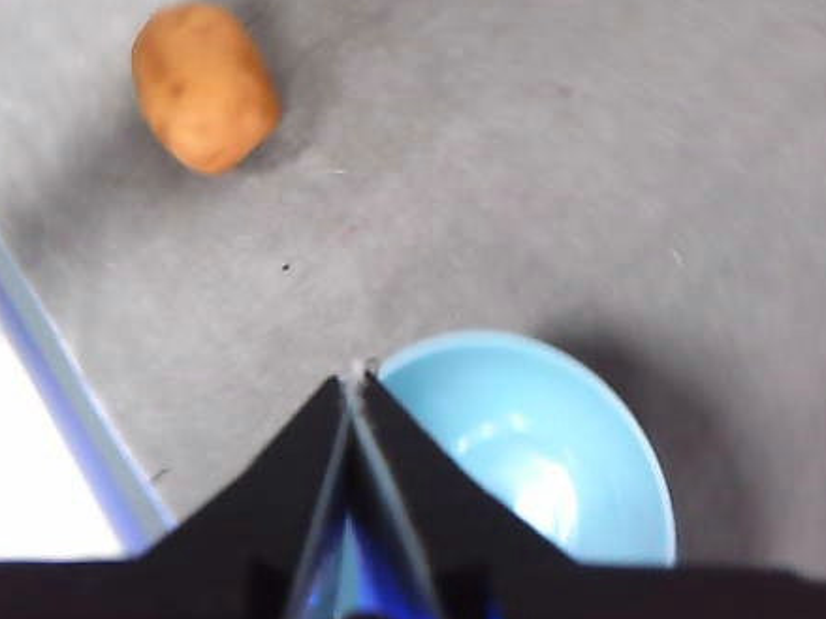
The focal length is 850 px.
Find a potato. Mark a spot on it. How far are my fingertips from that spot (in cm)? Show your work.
Where the fingertips would meet: at (356, 394), depth ≈ 13.4 cm
Potato: at (206, 93), depth ≈ 37.6 cm
Ahead = object depth − fingertip depth = 37.6 − 13.4 = 24.2 cm
Right of the fingertips ≈ -6.7 cm
Down from the fingertips ≈ -8.7 cm
Straight-line distance = √(ahead² + right² + down²) = √(24.2² + (-6.7)² + (-8.7)²) = 26.6 cm
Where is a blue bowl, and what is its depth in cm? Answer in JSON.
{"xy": [516, 411], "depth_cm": 31.0}
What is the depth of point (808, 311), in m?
0.309
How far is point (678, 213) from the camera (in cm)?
33.6
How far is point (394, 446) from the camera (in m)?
0.104
